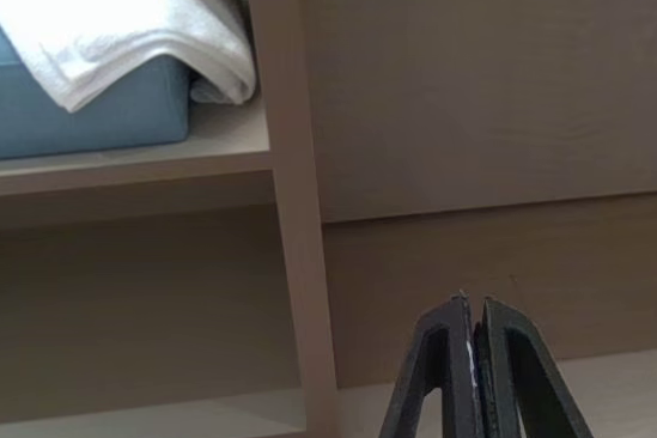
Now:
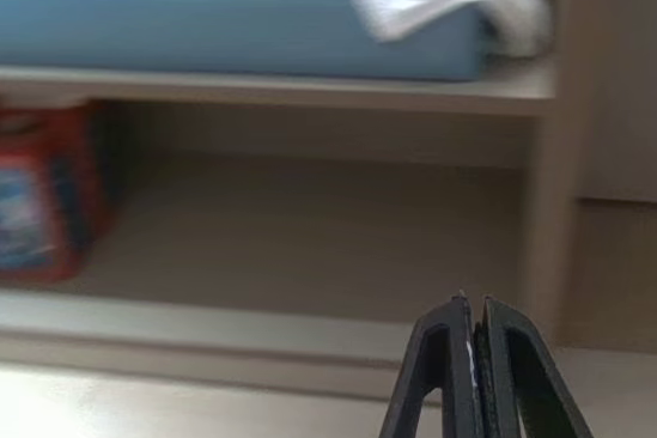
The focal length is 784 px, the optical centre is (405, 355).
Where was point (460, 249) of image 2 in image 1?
[226, 305]
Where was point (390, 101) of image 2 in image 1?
[91, 176]
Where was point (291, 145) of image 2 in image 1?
[16, 218]
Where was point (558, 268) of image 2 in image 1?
[324, 320]
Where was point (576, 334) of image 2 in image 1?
[361, 372]
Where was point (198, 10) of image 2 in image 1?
out of view
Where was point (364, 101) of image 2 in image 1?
[60, 180]
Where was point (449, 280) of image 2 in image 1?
[219, 343]
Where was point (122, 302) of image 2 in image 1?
out of view
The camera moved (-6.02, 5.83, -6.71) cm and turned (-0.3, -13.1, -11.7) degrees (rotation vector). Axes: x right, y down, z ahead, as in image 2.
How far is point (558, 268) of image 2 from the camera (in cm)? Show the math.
Same point in image 1: (324, 320)
Lens distortion: small
Corrected for the turn = (324, 320) rotated by (0.3, 13.1, 11.7) degrees = (512, 318)
Disparity in y = 318 - 268 = 50 px
Pixels from centre = 318 - 355 = -37 px
Depth = (focal length × move down - pixels from centre × move ahead) / disparity = (784 × 5.83 - (-37) × (-6.71)) / 50 = (4570.72 - 248.27) / 50 = 4322.45 / 50 = 86.4 cm
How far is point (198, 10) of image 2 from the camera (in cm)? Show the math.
Same point in image 1: out of view, so can't triangulate
Estimated depth ≈ 75.5 cm
